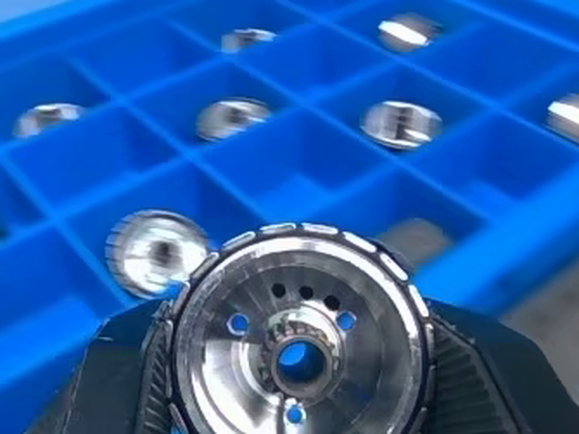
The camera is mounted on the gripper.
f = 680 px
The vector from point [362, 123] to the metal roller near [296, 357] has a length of 0.224 meters.
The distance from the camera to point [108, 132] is 0.280 meters.
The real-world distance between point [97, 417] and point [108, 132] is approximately 0.230 meters.
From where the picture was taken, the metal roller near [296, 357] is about 0.091 meters away.
